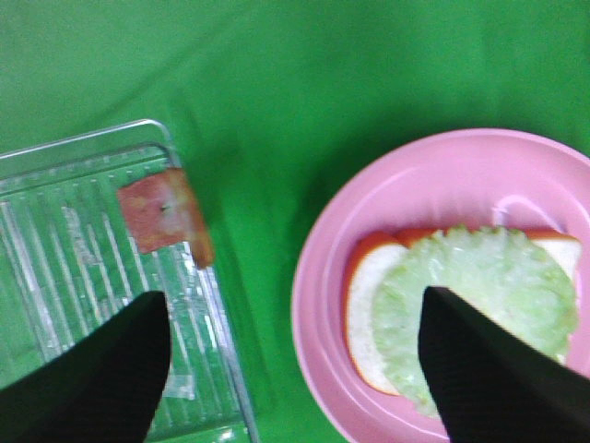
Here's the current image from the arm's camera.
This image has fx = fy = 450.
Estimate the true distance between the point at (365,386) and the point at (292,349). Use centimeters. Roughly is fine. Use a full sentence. Taking depth into account, the point at (365,386) and the point at (292,349) are 5 centimeters apart.
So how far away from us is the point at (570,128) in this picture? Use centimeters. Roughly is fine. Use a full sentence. In camera coordinates, the point at (570,128) has a depth of 27 centimeters.
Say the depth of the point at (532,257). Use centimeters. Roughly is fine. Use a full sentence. The depth of the point at (532,257) is 25 centimeters.
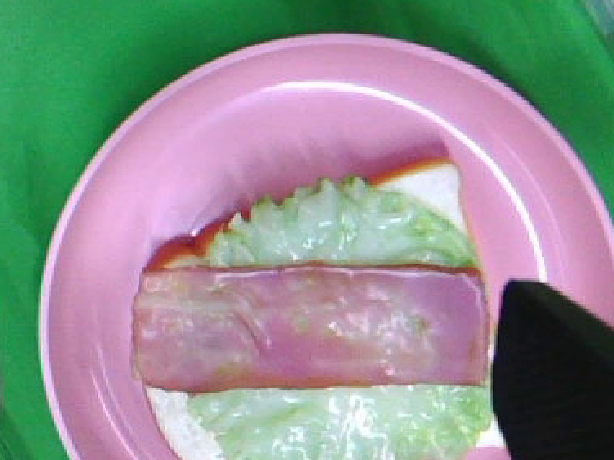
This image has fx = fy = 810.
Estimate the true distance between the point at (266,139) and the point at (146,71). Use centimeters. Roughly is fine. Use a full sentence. Taking depth into account, the point at (266,139) and the point at (146,71) are 5 centimeters apart.
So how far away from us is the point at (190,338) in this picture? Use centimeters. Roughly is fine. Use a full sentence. In camera coordinates, the point at (190,338) has a depth of 29 centimeters.
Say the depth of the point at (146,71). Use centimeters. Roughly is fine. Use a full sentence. The depth of the point at (146,71) is 31 centimeters.
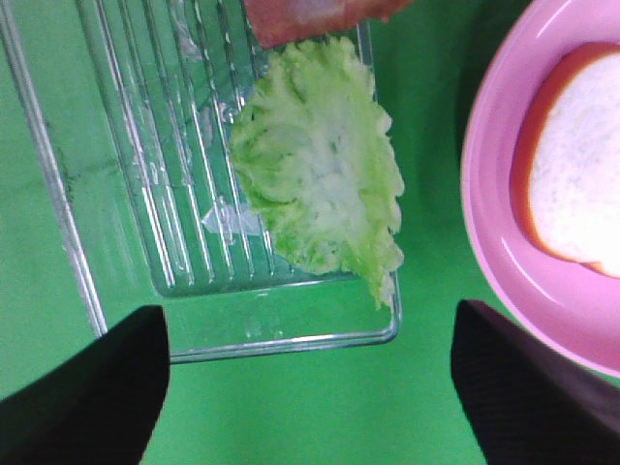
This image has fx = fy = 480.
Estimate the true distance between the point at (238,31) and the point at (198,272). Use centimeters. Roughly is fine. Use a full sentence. Taking depth into account, the point at (238,31) and the point at (198,272) are 12 centimeters apart.
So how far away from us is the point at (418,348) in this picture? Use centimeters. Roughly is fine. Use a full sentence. In camera coordinates, the point at (418,348) has a depth of 25 centimeters.
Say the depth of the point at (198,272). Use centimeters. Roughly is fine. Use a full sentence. The depth of the point at (198,272) is 25 centimeters.
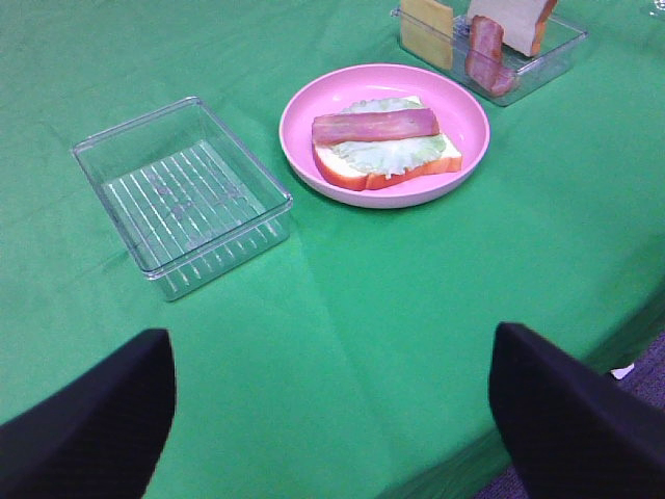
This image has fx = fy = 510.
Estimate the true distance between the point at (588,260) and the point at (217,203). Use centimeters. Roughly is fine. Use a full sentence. Taking depth into account, the point at (588,260) and the point at (217,203) are 34 centimeters apart.
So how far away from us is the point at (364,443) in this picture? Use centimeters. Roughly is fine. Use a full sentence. In camera coordinates, the point at (364,443) has a depth of 35 centimeters.
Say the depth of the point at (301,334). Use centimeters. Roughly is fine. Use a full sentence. The depth of the point at (301,334) is 40 centimeters.
